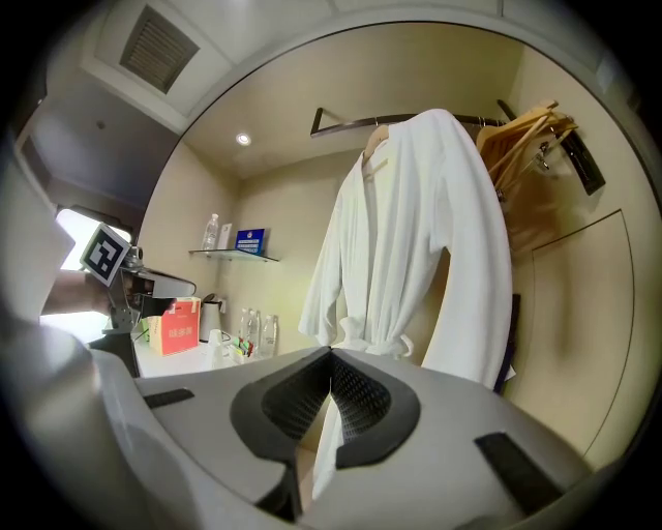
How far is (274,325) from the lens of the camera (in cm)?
72.4

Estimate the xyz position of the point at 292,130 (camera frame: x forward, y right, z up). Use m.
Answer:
(0.645, -0.210, 0.700)

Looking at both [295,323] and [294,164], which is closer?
[295,323]

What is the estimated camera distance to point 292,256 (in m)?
0.764

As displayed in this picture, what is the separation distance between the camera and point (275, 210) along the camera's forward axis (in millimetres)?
860

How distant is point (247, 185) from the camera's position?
1022 mm

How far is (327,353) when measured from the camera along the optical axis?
0.098 metres

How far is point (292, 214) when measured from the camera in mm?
810

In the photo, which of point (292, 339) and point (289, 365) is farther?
point (292, 339)

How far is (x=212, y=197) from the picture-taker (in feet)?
2.879

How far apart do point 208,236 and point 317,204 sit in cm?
62.6

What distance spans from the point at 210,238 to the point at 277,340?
25.94 inches

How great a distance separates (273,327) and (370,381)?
0.763 m

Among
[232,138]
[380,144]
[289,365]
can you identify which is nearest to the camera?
[289,365]

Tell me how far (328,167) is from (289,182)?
0.848 feet

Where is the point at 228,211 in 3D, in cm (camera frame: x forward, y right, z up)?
(100.5, -78.3, 40.9)

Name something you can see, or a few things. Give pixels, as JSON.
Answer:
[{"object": "robe", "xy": [414, 238]}]

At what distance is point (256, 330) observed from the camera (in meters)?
0.735
